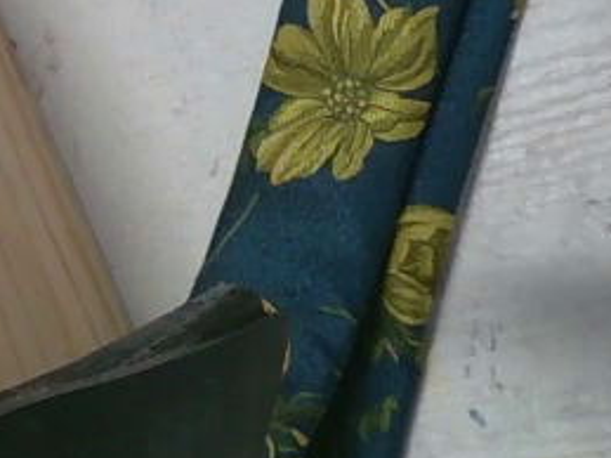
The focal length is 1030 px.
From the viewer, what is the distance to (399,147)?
7.86 inches

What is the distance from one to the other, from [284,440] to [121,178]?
77 mm

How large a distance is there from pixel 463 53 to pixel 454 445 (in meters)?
0.080

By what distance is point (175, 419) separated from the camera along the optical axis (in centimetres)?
12.0

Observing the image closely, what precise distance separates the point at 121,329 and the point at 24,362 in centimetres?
2.9

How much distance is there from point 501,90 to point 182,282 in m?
0.084

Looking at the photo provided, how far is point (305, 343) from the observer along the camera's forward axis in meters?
0.206

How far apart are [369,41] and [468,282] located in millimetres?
52

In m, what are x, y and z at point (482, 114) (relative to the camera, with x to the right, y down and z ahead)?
(0.035, -0.022, 0.199)

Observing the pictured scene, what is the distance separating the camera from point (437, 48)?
0.646ft

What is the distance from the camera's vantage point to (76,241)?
245 mm

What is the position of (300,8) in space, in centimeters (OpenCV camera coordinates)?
(0.0, -4.4, 20.9)

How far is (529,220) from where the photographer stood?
20.0 centimetres

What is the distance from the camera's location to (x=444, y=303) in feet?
0.691

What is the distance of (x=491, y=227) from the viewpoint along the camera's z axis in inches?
8.05

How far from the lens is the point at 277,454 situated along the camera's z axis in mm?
200

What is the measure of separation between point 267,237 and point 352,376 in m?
0.033

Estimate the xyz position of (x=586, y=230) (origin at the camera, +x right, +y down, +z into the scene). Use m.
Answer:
(0.054, 0.000, 0.195)
